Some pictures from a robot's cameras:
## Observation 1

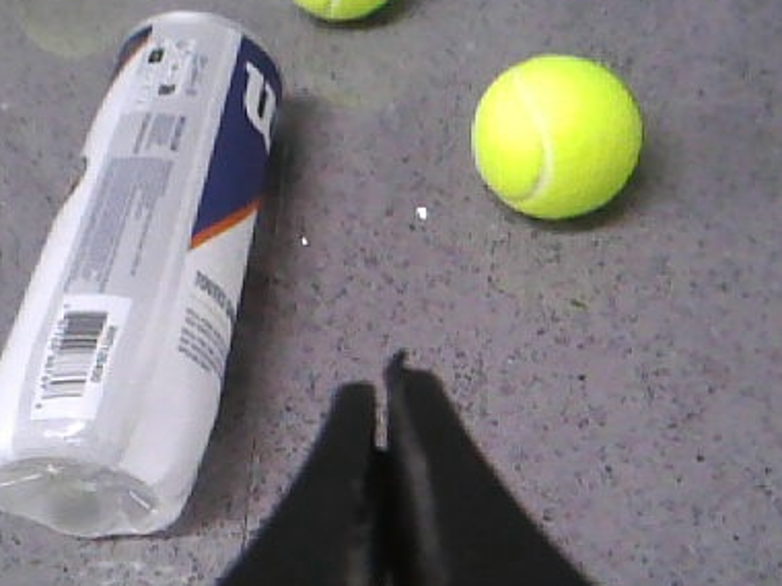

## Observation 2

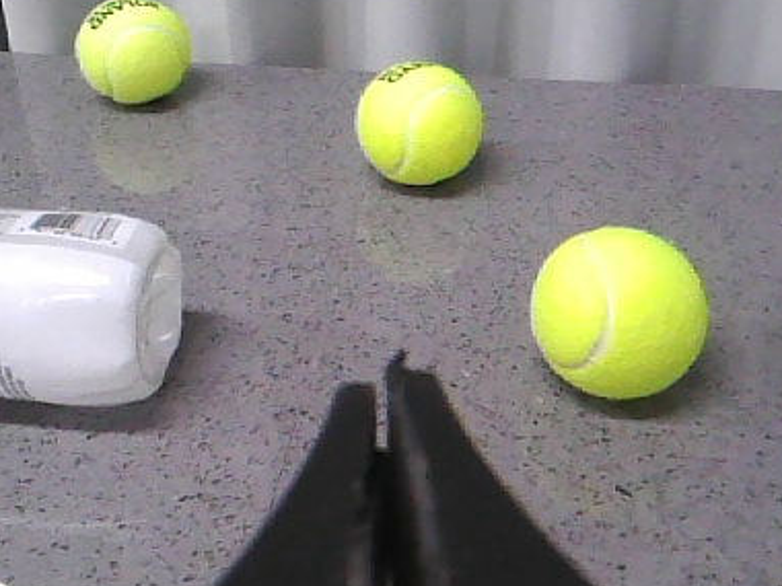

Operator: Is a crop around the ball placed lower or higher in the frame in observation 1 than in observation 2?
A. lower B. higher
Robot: B
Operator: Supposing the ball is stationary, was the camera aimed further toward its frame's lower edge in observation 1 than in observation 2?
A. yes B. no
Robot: A
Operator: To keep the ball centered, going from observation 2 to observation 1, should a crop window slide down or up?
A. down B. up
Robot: B
